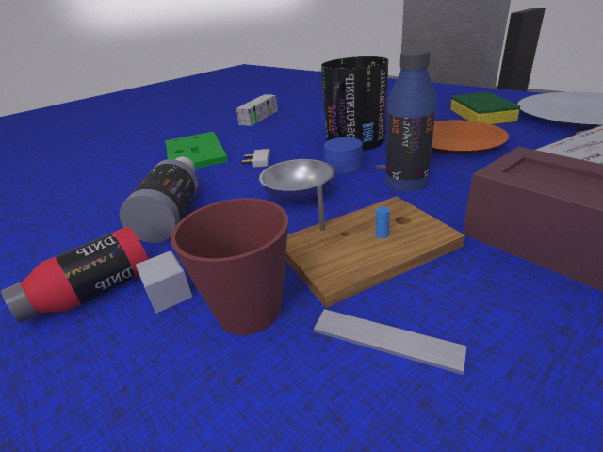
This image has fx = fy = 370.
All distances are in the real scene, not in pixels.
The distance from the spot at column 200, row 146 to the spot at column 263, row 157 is 14 cm.
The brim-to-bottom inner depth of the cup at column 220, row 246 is 8 cm.
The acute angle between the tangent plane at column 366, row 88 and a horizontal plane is 89 degrees.
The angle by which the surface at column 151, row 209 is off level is 90 degrees.
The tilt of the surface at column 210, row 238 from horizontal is 80 degrees.
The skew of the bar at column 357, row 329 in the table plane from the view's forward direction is 62 degrees.
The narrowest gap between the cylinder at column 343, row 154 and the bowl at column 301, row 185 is 3 cm.
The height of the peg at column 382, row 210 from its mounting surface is 3 cm.
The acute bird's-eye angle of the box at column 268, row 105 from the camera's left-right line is 65 degrees.
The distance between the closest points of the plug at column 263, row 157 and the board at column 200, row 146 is 3 cm.
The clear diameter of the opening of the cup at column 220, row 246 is 7 cm.
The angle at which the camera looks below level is 32 degrees.
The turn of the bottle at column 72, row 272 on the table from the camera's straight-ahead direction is 51 degrees.
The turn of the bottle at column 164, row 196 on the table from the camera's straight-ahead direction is 4 degrees.
